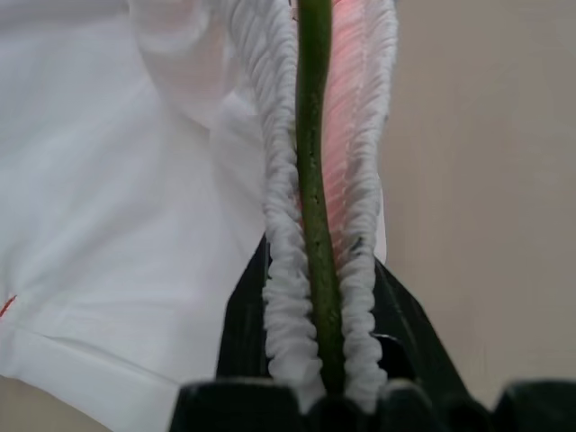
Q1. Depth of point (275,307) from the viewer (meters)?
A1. Estimated at 0.064 meters.

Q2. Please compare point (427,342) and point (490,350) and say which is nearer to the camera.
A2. Looks like point (427,342).

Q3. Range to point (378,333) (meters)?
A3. Close to 0.063 meters.

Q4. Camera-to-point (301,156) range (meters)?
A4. Roughly 0.071 meters.

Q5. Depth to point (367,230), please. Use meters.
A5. Roughly 0.067 meters.

